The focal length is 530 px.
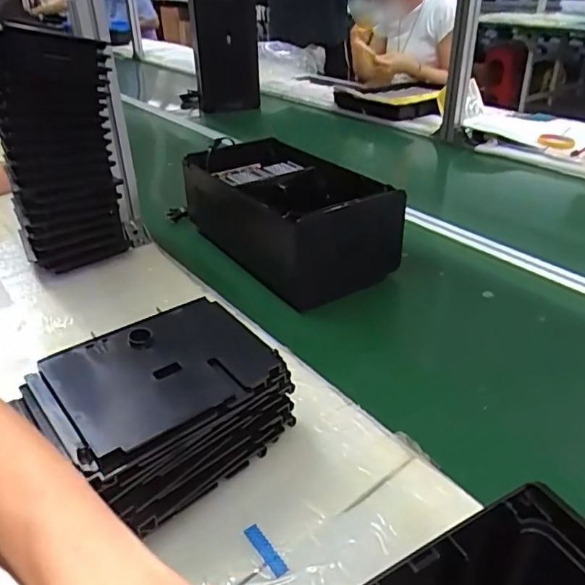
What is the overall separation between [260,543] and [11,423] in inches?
9.24

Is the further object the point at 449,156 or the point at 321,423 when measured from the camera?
the point at 449,156

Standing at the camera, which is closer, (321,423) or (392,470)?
(392,470)

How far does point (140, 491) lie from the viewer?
398mm

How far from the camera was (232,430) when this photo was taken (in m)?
0.453

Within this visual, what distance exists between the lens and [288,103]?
1.864 meters

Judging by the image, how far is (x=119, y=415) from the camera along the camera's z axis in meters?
0.407

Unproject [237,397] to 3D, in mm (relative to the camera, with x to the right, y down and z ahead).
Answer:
(-44, 84, 428)

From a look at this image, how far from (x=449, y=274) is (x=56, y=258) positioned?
590 millimetres

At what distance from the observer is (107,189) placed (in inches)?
31.31

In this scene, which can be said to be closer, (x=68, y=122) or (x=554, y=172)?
(x=68, y=122)

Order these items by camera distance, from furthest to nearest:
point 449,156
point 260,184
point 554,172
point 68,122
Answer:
1. point 449,156
2. point 554,172
3. point 260,184
4. point 68,122

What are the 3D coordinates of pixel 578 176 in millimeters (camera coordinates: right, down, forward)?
(638, -259, 1192)

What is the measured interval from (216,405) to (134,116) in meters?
1.637

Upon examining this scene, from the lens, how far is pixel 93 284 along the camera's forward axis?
32.47 inches

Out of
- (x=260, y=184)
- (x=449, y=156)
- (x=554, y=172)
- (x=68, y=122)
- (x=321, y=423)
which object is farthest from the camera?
(x=449, y=156)

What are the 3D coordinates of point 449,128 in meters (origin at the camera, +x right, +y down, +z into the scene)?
(0.400, -0.419, 1.362)

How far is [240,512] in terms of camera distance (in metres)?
0.457

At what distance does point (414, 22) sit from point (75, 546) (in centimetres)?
194.2

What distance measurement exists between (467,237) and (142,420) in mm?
668

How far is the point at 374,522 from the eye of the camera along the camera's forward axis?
452mm

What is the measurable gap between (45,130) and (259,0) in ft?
5.419

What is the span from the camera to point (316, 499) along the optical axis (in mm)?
468
